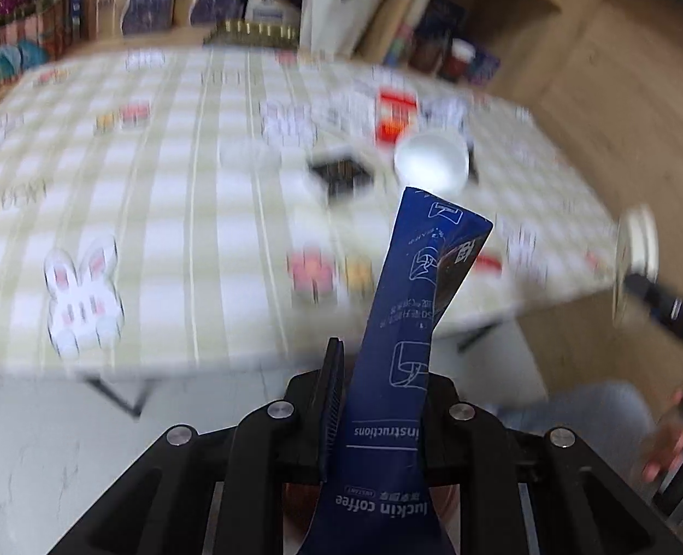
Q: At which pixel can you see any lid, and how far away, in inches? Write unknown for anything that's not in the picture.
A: [637, 258], 5.6 inches
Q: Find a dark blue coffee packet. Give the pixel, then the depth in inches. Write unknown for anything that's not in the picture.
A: [416, 313], 3.9 inches
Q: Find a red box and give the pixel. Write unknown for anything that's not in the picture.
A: [396, 116]
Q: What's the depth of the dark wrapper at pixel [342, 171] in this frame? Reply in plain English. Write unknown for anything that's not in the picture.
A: The distance between the lens and the dark wrapper at pixel [342, 171] is 13.2 inches.
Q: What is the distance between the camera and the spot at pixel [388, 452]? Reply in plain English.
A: In this image, the depth of the spot at pixel [388, 452] is roughly 2.7 inches.
